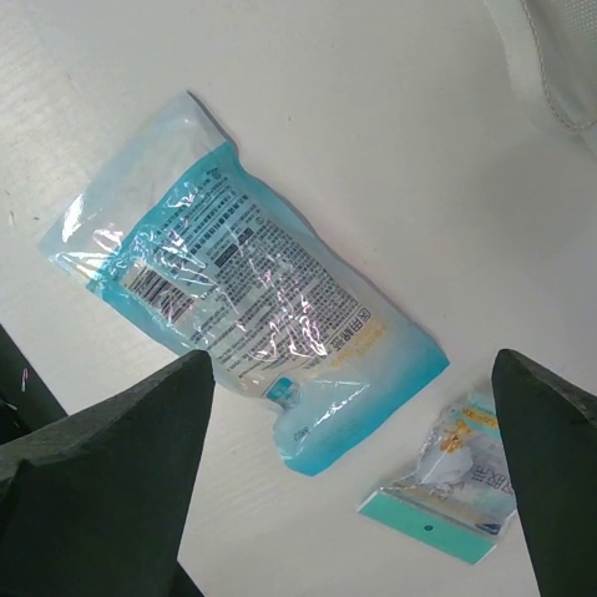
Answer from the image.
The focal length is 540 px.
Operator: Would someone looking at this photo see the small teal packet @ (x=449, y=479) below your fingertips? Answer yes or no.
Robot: Yes.
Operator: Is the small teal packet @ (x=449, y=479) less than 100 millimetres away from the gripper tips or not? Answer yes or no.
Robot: no
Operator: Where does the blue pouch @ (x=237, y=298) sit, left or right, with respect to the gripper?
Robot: left
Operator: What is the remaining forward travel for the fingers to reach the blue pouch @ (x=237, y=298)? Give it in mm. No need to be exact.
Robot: About 69 millimetres.
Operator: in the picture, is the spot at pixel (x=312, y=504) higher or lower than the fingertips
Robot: Lower.
